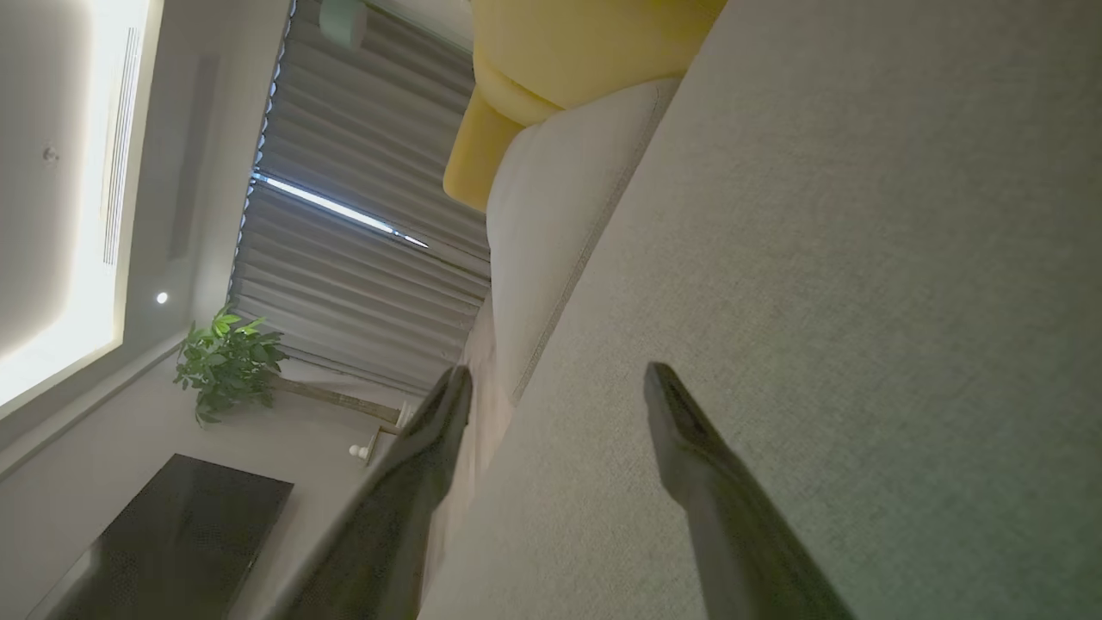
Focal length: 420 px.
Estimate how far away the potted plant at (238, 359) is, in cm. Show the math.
Real span ≈ 70.3 cm
Opposite edges: (190, 388), (280, 336)
Apparent span = √((280 - 190)² + (388 - 336)²) = 104 px
Depth = focal length · real span / apparent span = 420 · 70.3 / 104 = 283.9 cm
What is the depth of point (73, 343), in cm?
249.4
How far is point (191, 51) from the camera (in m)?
2.516
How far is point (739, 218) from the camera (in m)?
0.218
